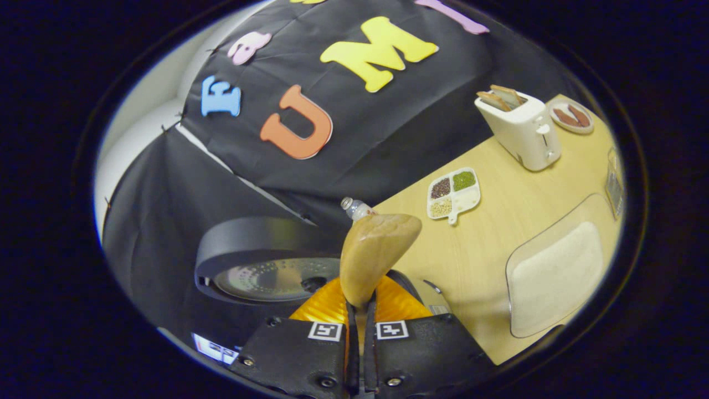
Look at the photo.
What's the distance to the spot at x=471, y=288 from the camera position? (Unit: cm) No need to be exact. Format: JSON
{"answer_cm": 26}
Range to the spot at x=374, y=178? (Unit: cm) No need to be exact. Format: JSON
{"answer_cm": 73}
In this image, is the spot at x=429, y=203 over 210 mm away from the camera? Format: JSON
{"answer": true}
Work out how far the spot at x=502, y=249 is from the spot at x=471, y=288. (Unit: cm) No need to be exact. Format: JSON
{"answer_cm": 11}
